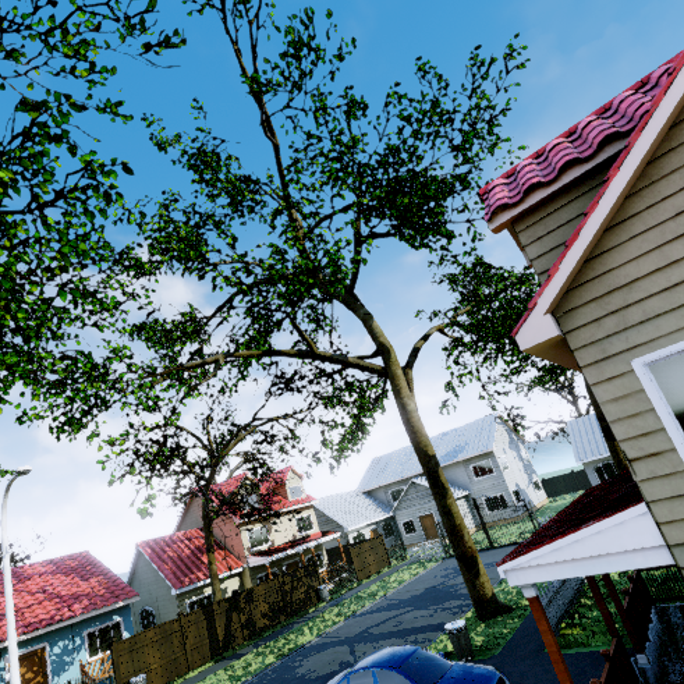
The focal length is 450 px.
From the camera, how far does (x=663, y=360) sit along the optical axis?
5.57 metres

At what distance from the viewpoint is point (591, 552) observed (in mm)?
5654

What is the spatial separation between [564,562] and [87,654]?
24.2m

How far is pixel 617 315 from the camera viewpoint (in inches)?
232

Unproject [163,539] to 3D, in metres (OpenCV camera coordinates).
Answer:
(-12.14, 13.46, 28.27)

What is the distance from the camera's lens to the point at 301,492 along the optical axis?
35431 mm

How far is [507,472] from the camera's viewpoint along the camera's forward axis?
132ft

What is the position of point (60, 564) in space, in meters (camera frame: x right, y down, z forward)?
(-16.49, 13.06, 23.80)

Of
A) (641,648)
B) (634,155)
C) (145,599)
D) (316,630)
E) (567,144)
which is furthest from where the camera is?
(145,599)

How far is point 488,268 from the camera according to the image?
26.4 metres

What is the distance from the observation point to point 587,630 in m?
11.9

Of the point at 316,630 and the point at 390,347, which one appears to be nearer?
the point at 390,347

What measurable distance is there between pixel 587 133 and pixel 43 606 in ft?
90.1

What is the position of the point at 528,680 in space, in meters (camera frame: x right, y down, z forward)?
(4.40, 8.06, 10.23)

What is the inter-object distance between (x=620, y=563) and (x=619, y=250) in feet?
12.7

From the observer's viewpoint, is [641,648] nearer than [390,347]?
Yes

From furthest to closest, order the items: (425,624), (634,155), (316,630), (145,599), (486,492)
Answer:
1. (486,492)
2. (145,599)
3. (316,630)
4. (425,624)
5. (634,155)

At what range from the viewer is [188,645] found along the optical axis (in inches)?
756

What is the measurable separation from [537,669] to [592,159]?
11389mm

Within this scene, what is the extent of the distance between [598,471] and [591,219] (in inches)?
1409

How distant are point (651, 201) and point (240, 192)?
18.1 m

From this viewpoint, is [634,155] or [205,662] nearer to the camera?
[634,155]

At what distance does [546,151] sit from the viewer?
783 centimetres
